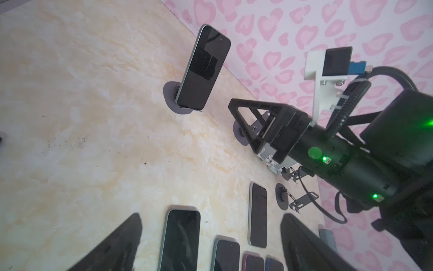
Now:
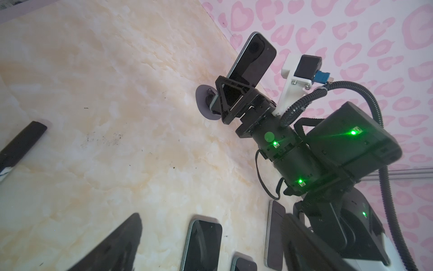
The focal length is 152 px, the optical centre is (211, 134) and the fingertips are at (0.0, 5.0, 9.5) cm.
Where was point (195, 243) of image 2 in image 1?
[172, 231]
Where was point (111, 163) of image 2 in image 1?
[76, 166]
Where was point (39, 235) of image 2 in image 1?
[6, 241]
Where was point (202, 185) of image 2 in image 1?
[177, 177]
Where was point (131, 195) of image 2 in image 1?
[101, 194]
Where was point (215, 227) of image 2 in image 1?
[195, 215]
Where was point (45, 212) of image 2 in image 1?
[10, 218]
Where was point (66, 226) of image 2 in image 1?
[33, 230]
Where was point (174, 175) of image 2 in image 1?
[146, 170]
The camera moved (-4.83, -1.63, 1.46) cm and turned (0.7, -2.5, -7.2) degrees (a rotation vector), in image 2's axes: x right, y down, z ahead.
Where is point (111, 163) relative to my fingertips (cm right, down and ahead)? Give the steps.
In image 1: (76, 166)
Lens distortion: small
Without the rotation = (76, 166) rotated by (-0.7, 2.5, 7.2) degrees = (84, 151)
Disparity in x = 84 - 111 = -27 px
Pixels from centre = 84 - 211 = -127 px
Depth = (focal length * move right - pixels from centre * move ahead) / disparity = (152 * (-4.83) - (-127) * 1.46) / (-27) = (-734.16 - (-185.42)) / (-27) = -548.74 / (-27) = 20.3 cm
Right of the camera ~ -13.4 cm
Down from the camera ~ 3.6 cm
Offset = (right, down, depth) - fingertips = (-13.4, 3.6, 20.3) - (0.0, 5.0, 9.5) = (-13.4, -1.4, 10.8) cm
Would closing now pinch that exact spot? no
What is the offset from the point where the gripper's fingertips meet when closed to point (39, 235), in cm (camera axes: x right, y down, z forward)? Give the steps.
In image 1: (6, 241)
Lens distortion: small
Without the rotation = (6, 241) rotated by (-0.7, 2.5, 7.2) degrees = (11, 213)
Disparity in x = 11 - 39 = -28 px
Pixels from centre = 11 - 211 = -200 px
Depth = (focal length * move right - pixels from centre * move ahead) / disparity = (152 * (-4.83) - (-200) * 1.46) / (-28) = (-734.16 - (-292)) / (-28) = -442.16 / (-28) = 15.8 cm
Right of the camera ~ -18.0 cm
Down from the camera ~ 9.8 cm
Offset = (right, down, depth) - fingertips = (-18.0, 9.8, 15.8) - (0.0, 5.0, 9.5) = (-18.0, 4.8, 6.3) cm
Would closing now pinch that exact spot? no
